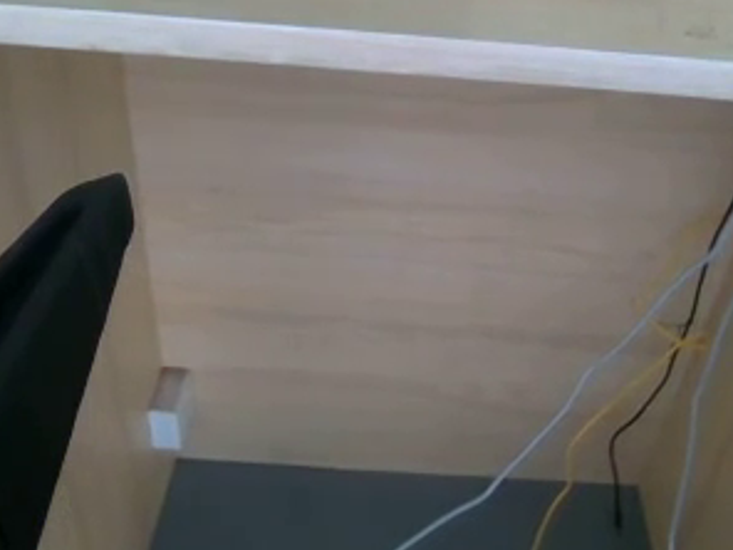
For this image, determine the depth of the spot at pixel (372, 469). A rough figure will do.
Depth: 134 cm.
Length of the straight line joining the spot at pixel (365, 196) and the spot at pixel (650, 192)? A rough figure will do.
Just about 34 cm.
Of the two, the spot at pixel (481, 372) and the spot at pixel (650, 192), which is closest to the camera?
Should be the spot at pixel (650, 192).
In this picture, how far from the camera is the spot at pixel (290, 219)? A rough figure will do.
It's about 102 cm away.
